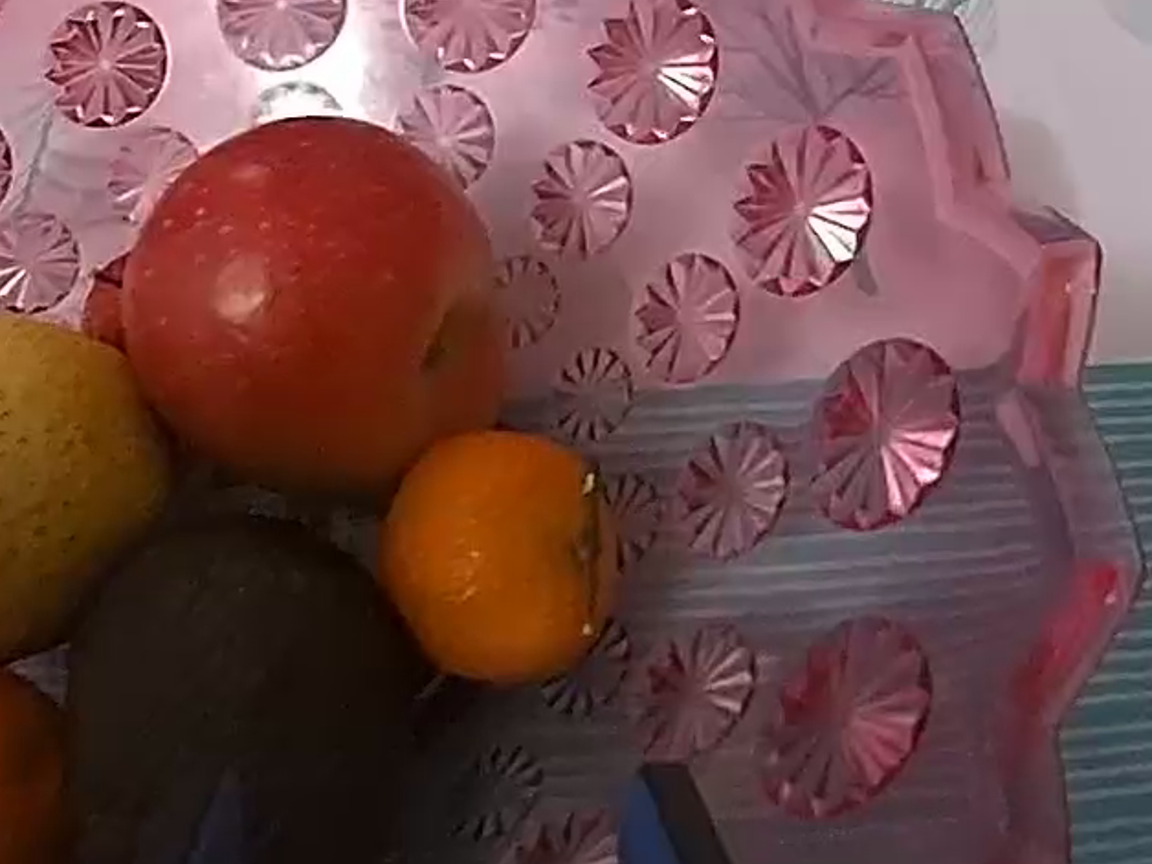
Prompt: Width of the red apple at x=307, y=309 please.
Options: 6.0 centimetres | 2.7 centimetres
Response: 6.0 centimetres

Prompt: Find the real distance, not the image one, between the tray at x=806, y=334 and the dark avocado at x=235, y=648.
Options: 5.1 centimetres | 10.2 centimetres | 2.6 centimetres
Response: 10.2 centimetres

Prompt: Need depth of the red apple at x=307, y=309 from the camera.
Options: 6.5 centimetres | 10.4 centimetres | 4.1 centimetres | 16.6 centimetres
Response: 16.6 centimetres

